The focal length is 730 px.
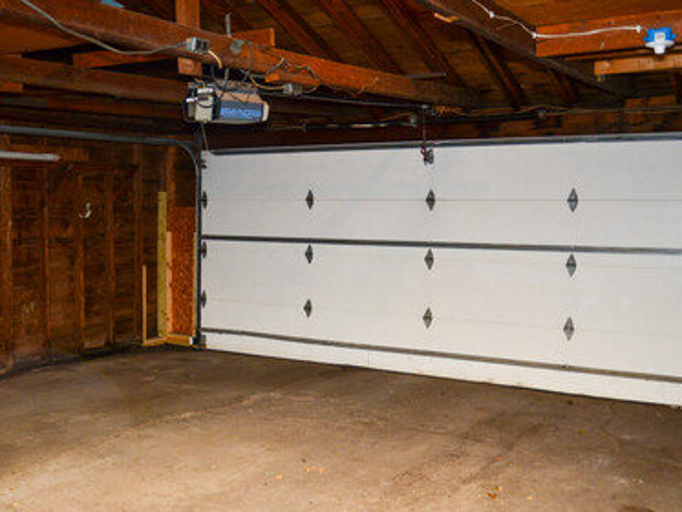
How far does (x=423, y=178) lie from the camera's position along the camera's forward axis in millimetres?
6699

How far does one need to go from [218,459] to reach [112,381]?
7.21 feet

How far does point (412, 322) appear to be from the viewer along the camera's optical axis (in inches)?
265

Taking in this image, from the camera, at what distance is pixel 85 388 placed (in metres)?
5.88

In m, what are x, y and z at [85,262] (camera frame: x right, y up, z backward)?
(-2.54, -0.06, -6.99)

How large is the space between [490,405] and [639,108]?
258cm

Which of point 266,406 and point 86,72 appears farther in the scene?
point 266,406

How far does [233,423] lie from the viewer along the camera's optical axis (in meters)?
5.09

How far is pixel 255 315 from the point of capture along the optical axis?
751cm

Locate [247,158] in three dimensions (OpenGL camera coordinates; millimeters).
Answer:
(-984, 1025, -7533)

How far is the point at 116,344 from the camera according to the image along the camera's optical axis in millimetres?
7468

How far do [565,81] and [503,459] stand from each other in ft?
9.89

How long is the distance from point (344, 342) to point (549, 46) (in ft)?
12.2

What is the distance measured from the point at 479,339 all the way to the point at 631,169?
6.03ft

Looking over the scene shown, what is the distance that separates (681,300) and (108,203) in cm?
518

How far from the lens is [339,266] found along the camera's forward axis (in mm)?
7077

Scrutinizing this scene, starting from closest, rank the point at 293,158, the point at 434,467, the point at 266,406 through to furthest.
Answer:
the point at 434,467, the point at 266,406, the point at 293,158

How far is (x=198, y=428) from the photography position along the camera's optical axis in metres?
4.93

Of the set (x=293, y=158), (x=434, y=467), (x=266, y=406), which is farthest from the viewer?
(x=293, y=158)

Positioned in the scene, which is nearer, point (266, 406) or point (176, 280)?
point (266, 406)

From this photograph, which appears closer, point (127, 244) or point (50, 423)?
point (50, 423)

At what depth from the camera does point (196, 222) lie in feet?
25.8

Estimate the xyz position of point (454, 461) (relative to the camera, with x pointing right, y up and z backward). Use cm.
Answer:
(67, -124, -446)
